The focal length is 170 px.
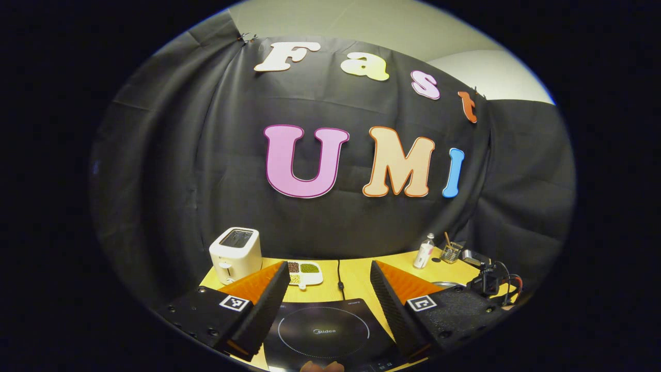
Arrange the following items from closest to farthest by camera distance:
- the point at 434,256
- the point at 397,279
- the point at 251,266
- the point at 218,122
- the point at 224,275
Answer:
the point at 397,279
the point at 224,275
the point at 251,266
the point at 218,122
the point at 434,256

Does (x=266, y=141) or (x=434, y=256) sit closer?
(x=266, y=141)

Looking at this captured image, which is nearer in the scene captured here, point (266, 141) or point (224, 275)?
point (224, 275)

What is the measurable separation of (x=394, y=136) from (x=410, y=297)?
657 mm

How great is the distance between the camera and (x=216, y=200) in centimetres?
54.9

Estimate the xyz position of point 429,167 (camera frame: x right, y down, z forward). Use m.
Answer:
(0.466, -0.112, 0.674)

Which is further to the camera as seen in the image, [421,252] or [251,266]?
[421,252]

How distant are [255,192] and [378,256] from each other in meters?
0.657

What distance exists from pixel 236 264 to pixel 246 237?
0.493ft

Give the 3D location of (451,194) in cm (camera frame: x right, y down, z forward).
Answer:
(66.0, 3.4, 73.0)

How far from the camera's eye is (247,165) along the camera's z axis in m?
0.567

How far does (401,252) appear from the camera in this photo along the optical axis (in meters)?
0.763

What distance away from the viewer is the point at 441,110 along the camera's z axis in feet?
2.074

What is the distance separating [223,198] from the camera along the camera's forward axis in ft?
1.854

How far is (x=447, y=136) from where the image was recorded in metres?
0.661

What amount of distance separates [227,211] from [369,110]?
2.451 feet

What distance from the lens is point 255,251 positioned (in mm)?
477

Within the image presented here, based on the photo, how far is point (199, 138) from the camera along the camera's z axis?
1.499 feet

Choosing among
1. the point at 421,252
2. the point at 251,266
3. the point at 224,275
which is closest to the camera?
the point at 224,275

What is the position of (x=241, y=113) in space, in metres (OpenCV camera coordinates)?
(-0.354, -0.336, 0.524)

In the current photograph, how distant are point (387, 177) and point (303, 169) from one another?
33.5 cm

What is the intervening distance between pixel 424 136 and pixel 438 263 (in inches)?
27.54

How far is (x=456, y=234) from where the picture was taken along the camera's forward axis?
2.698 ft
